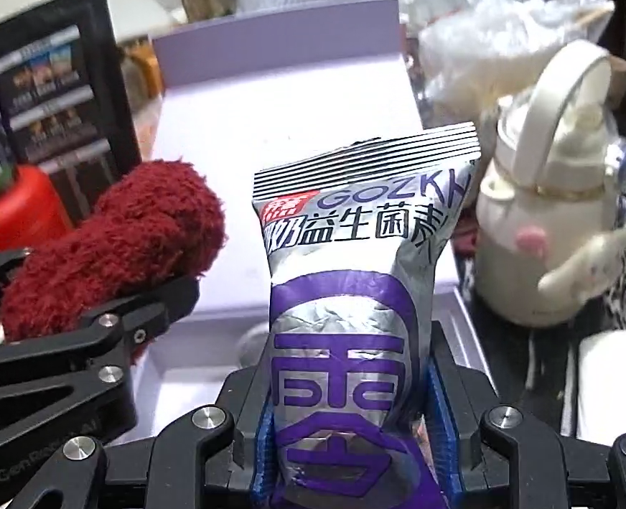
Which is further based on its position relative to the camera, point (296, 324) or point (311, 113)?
point (311, 113)

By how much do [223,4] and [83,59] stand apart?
11.54 inches

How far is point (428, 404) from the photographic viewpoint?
3.67 inches

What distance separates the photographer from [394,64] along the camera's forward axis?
0.35 m

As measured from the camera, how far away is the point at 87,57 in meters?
0.31

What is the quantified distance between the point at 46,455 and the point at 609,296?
14.69 inches

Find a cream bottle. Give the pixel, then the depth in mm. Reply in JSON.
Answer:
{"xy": [552, 227], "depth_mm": 229}

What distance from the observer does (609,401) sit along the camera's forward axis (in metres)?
0.21

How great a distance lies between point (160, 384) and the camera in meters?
0.31

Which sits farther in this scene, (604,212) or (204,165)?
(204,165)

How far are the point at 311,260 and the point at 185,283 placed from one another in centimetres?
9.0

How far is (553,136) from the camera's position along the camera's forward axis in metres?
0.20

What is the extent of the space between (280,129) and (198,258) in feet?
0.65

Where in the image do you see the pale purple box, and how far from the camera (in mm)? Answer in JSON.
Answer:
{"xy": [288, 83], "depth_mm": 360}

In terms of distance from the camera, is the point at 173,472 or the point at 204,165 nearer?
the point at 173,472

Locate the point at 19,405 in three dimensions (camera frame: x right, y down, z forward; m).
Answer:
(-0.078, 0.041, 0.094)

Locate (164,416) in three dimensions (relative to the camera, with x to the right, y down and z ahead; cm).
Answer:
(-10.6, 11.5, 28.6)

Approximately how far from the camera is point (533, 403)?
25.3 centimetres

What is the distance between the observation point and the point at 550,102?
188 mm
